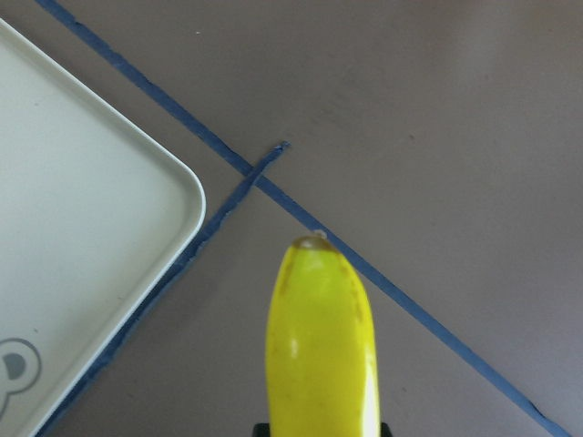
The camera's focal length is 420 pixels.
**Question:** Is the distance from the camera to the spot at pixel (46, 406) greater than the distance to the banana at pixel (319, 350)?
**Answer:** Yep

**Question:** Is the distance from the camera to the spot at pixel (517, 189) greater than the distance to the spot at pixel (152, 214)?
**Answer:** Yep

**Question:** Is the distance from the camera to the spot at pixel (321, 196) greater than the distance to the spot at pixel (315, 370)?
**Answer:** Yep

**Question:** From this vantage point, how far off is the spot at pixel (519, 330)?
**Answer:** Approximately 12.9 in

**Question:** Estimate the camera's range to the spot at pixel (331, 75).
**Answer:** Approximately 12.8 in

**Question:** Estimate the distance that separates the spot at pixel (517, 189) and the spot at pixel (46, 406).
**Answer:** Approximately 14.7 in

